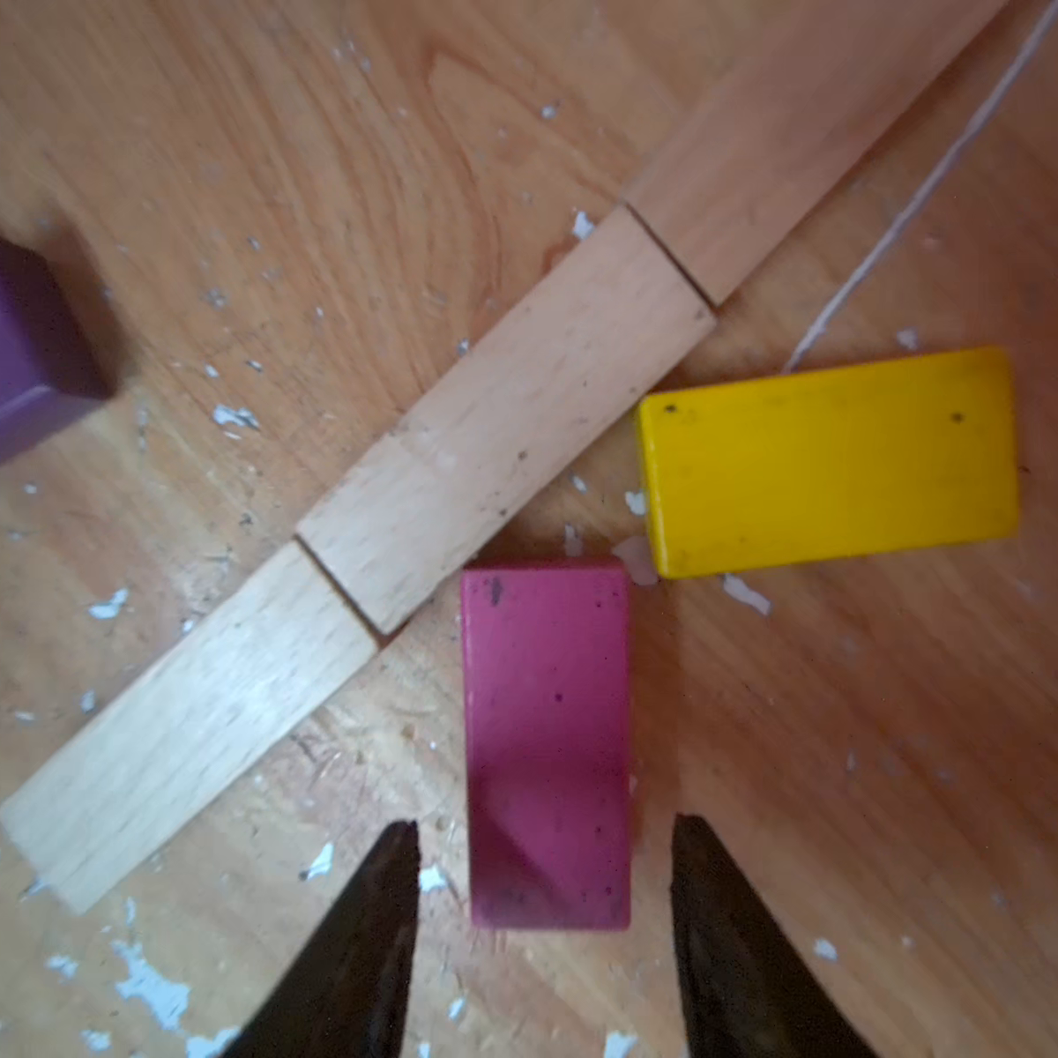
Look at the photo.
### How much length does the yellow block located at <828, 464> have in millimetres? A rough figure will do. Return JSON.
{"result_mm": 61}

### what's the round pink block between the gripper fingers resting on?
it's rectangular, not round, and it's on a wooden surface

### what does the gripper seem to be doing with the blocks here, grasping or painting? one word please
grasping

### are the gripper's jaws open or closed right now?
the gripper's jaws are open.

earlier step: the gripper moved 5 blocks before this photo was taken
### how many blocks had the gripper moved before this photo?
5 blocks

